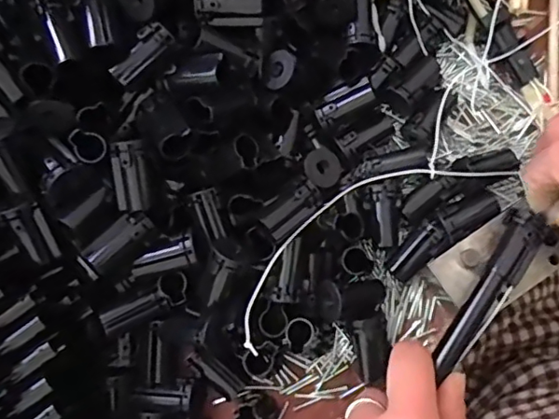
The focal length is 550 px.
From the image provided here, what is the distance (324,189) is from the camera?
297 mm

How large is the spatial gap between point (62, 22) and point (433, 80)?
20.4 centimetres

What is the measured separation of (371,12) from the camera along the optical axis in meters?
0.320

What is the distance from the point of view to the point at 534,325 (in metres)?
0.397

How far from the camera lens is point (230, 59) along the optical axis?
0.290 m

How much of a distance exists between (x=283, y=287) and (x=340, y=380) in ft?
0.230

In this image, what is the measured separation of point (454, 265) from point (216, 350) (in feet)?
0.429

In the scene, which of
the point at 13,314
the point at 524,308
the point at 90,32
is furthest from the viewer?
the point at 524,308

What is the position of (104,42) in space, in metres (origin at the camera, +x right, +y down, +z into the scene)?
(-0.082, -0.080, 0.268)

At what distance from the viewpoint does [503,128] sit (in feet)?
1.062

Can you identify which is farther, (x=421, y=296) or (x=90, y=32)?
(x=421, y=296)

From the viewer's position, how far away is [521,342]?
1.300 feet

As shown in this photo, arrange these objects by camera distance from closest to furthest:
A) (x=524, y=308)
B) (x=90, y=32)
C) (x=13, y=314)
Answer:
(x=90, y=32), (x=13, y=314), (x=524, y=308)

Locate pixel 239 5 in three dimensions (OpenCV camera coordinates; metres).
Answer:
(-0.021, -0.107, 0.285)

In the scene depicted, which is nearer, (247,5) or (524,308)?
(247,5)

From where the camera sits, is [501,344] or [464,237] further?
[501,344]

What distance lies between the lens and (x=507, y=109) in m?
0.326

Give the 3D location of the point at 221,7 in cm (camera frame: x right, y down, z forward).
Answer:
(-3.0, -10.5, 28.4)

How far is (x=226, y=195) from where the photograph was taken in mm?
294

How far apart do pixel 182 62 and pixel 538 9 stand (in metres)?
0.230

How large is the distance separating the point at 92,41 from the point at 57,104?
35 millimetres

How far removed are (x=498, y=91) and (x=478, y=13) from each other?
50mm

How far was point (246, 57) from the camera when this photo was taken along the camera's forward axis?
292 millimetres
